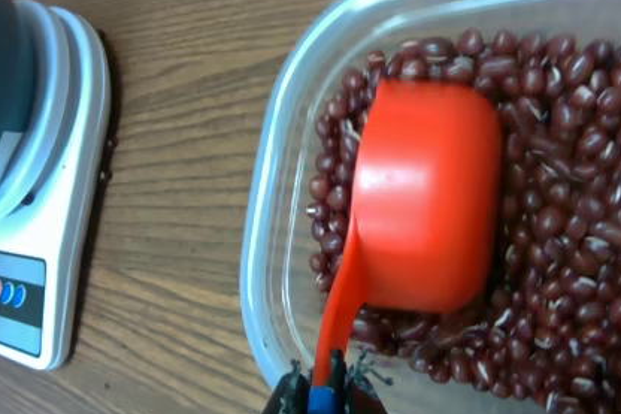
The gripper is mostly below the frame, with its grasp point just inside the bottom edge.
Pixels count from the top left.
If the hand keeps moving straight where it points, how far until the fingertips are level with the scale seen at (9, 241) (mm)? 186 millimetres
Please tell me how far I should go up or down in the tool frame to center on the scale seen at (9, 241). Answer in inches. down by 2.4 inches
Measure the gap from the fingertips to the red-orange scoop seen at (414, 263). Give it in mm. 35 millimetres
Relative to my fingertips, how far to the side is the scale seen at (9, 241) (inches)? left by 7.9 inches
